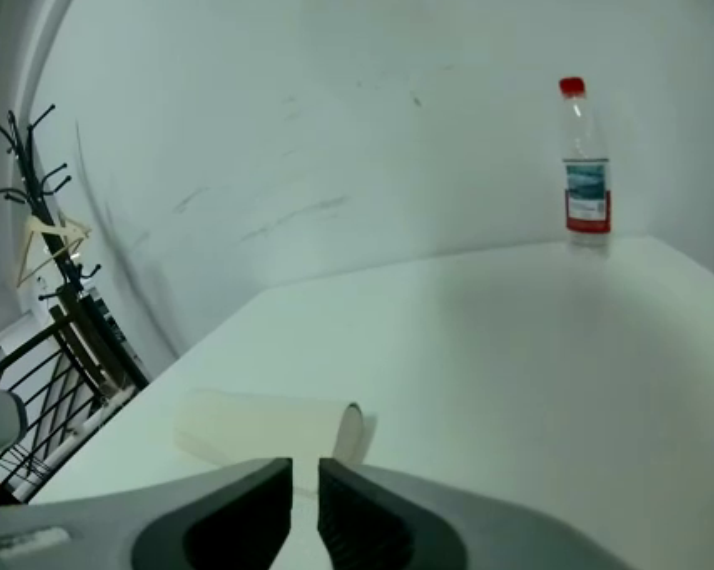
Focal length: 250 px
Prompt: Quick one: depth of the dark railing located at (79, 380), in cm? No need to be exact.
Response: 173 centimeters

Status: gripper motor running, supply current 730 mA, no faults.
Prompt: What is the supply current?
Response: 730 mA

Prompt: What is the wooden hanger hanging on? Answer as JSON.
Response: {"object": "wooden hanger", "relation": "on", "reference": "dark coat rack"}

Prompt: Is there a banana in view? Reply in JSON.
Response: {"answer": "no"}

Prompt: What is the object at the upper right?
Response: It is a clear plastic bottle with a red cap.

